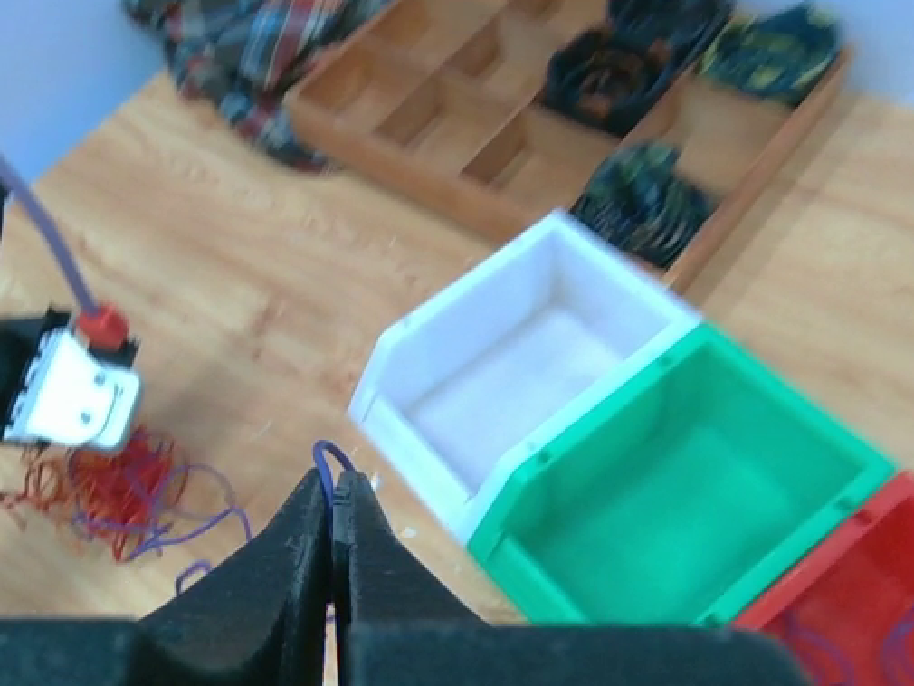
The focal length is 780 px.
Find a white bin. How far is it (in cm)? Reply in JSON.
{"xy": [549, 324], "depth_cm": 54.3}
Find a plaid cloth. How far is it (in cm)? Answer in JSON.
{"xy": [245, 13], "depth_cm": 72.6}
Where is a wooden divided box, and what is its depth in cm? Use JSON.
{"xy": [417, 107], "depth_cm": 63.6}
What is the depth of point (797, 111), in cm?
54.0
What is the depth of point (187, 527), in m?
0.522
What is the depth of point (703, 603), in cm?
43.1
